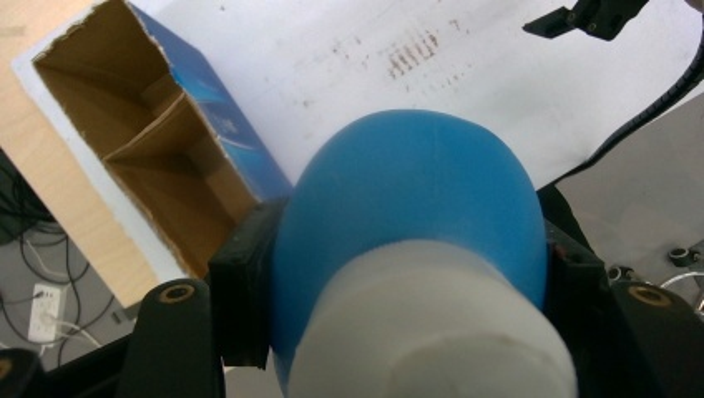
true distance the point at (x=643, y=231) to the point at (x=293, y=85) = 120.6 cm
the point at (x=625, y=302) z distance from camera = 6.5 cm
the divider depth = 35.1 cm
